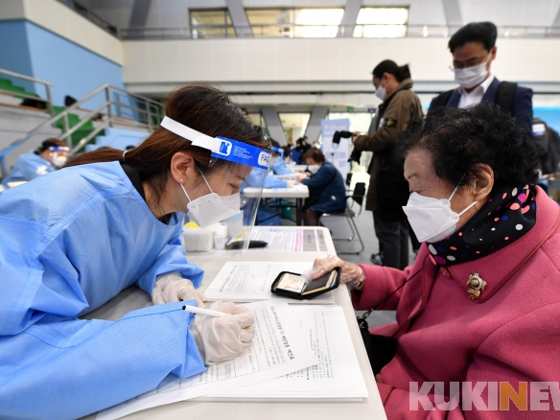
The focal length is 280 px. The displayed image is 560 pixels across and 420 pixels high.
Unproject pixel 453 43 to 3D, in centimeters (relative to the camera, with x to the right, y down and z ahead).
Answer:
(108, -103, 167)

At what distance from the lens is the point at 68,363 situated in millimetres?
490

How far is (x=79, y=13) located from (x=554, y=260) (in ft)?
31.7

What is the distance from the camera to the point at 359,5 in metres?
8.12

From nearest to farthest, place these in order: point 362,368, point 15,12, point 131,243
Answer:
1. point 362,368
2. point 131,243
3. point 15,12

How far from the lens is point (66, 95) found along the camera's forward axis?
678 cm

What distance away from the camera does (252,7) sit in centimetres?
851

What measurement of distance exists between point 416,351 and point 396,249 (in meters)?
1.52

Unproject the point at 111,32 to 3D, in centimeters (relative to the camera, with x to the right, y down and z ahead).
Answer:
(-503, -534, 866)

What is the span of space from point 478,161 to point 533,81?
34.0ft

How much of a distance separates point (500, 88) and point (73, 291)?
2.19m

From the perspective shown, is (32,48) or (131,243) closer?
(131,243)

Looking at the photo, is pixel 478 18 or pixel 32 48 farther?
pixel 478 18

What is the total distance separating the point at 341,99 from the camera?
885 cm

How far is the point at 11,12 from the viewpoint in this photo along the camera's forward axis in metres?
5.62

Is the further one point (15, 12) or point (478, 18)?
point (478, 18)

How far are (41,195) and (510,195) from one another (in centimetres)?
104

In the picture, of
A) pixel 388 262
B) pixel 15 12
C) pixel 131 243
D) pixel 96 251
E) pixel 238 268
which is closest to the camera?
pixel 96 251

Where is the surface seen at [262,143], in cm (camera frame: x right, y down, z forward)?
(-5, -21, 90)

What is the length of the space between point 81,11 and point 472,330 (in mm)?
10984

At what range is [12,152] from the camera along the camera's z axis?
452cm

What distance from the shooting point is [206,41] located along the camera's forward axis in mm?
8223

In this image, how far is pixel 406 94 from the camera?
1993 mm
